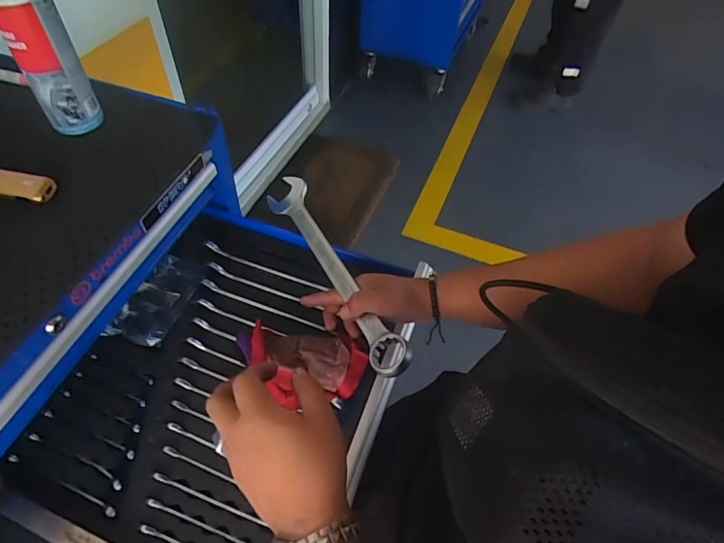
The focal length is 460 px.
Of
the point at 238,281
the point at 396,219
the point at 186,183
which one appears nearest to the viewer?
the point at 186,183

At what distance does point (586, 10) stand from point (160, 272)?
2.052m

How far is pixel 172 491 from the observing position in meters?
0.478

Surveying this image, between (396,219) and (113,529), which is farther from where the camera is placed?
(396,219)

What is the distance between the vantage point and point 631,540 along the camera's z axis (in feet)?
0.532

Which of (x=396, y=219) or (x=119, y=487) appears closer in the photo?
(x=119, y=487)

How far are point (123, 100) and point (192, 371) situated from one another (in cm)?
38.2

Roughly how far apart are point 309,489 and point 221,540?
228mm

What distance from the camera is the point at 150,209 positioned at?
52.9 centimetres

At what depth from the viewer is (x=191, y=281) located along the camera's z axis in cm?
62.8

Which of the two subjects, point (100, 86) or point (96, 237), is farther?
point (100, 86)

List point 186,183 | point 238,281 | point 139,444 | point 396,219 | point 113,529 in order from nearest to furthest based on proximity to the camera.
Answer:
point 113,529 → point 139,444 → point 186,183 → point 238,281 → point 396,219

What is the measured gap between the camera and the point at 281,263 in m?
0.662

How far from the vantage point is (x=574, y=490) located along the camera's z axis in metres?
0.179

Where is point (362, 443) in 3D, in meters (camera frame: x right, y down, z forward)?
(0.000, 0.192, 0.509)

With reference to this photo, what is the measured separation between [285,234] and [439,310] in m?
0.276

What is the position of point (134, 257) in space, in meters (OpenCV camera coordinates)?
(-0.266, -0.017, 0.517)

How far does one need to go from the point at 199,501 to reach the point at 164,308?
0.250 m

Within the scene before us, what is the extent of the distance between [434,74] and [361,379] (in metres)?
1.978

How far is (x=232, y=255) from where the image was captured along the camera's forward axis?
65.9cm

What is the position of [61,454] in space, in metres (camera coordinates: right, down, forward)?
(-0.336, 0.205, 0.490)

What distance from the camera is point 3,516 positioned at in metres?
0.444

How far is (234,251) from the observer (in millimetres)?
662
